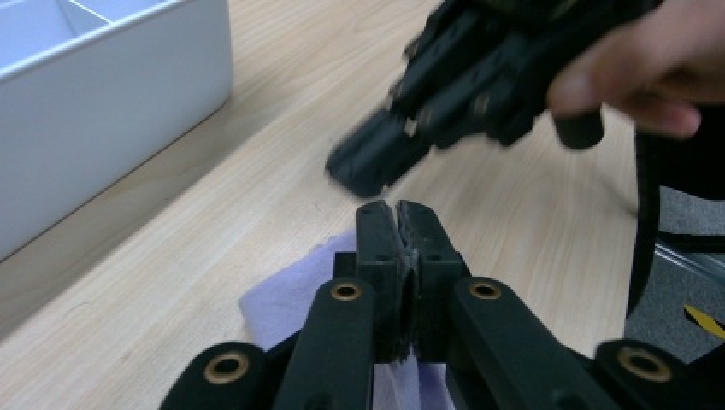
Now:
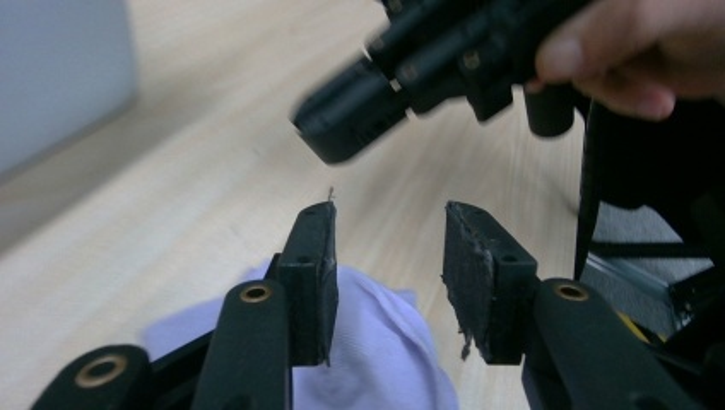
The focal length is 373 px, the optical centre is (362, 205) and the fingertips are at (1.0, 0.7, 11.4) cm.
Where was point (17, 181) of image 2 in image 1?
[148, 166]
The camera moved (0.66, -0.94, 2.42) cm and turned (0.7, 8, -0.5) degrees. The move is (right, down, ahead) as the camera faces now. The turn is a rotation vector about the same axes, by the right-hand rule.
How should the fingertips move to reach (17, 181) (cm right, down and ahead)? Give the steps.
Match in image 1: (148, 166)
Lens distortion: small
Corrected for the turn = (148, 166) rotated by (-0.7, -8, 0.5) degrees = (73, 165)
Parallax in x = 73 - 17 = 56 px
Pixels from centre = 73 - 362 = -289 px
Depth = (focal length · move right - pixels from centre · move ahead) / parallax = (373 · 0.66 - (-289) · 2.42) / 56 = (246.18 - (-699.38)) / 56 = 945.56 / 56 = 16.9 cm
Right of the camera ≈ -15.8 cm
Down from the camera ≈ -1.1 cm
From the fingertips = (right, down, depth) - fingertips = (-15.8, -1.1, 16.9) - (1.0, 0.7, 11.4) = (-16.8, -1.8, 5.5) cm
Is that point where the fingertips would close? no
